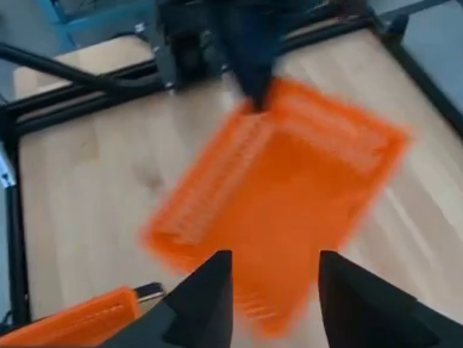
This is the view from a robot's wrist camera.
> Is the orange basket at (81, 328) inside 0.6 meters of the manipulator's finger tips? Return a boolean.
True
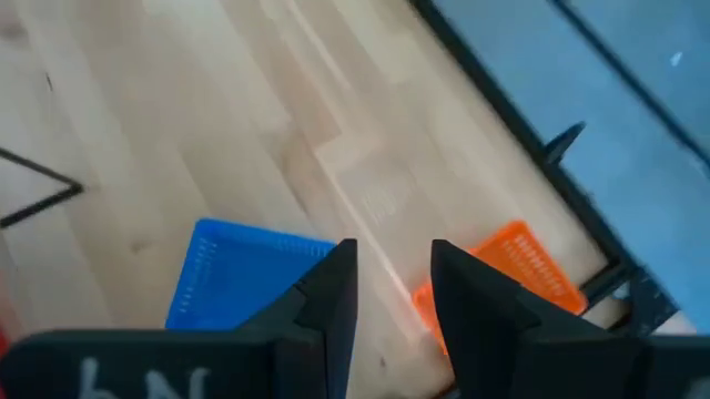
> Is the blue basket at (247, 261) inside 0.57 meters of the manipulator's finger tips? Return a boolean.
True
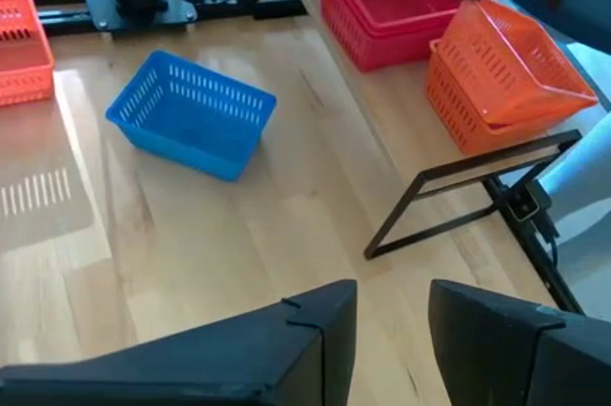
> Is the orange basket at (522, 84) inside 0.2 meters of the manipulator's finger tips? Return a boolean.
False
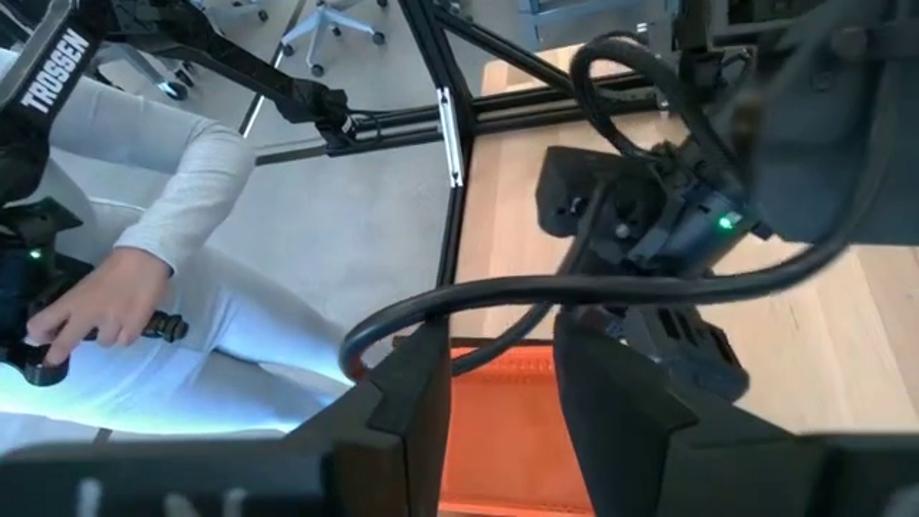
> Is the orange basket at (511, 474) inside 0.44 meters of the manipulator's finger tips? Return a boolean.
True
